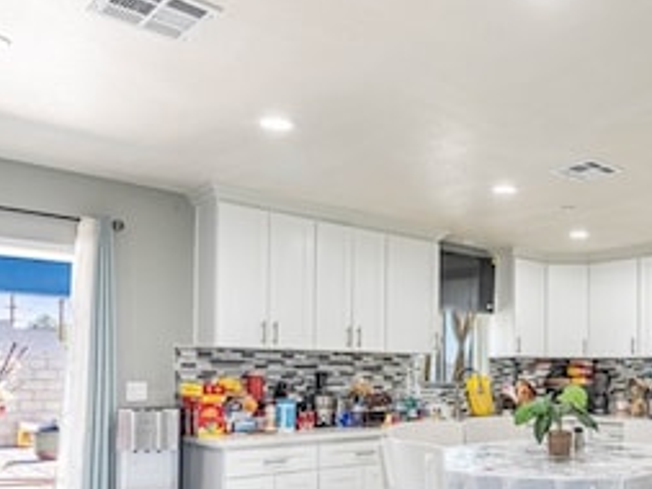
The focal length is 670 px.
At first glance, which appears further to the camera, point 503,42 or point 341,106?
point 341,106

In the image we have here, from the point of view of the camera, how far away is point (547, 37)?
90.3 inches

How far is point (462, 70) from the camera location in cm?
260

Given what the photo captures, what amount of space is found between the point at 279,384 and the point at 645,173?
2.77 m

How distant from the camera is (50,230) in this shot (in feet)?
13.9

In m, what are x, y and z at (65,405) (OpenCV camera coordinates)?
(-1.42, 0.94, 4.08)

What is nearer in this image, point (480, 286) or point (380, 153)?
point (380, 153)

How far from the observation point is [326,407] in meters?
4.79

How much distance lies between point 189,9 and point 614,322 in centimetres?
454

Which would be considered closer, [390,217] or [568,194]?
[568,194]

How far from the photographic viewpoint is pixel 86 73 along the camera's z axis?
9.69ft

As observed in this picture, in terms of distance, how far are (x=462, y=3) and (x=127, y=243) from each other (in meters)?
2.86

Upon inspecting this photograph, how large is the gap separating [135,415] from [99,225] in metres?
1.12

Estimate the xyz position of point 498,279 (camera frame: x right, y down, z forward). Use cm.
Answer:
(153, 31, 579)

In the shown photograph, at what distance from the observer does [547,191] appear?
409cm

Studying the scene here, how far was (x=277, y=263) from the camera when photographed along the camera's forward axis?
455 cm

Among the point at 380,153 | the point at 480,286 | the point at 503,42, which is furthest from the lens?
the point at 480,286

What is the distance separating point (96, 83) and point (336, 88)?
3.07ft

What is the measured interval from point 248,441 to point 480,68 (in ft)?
8.21

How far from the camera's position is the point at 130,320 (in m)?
4.34

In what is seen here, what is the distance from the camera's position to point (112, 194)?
175 inches

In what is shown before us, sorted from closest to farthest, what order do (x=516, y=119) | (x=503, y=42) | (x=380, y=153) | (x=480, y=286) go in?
(x=503, y=42) < (x=516, y=119) < (x=380, y=153) < (x=480, y=286)

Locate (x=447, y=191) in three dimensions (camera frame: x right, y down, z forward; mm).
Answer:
(774, -311, 4223)
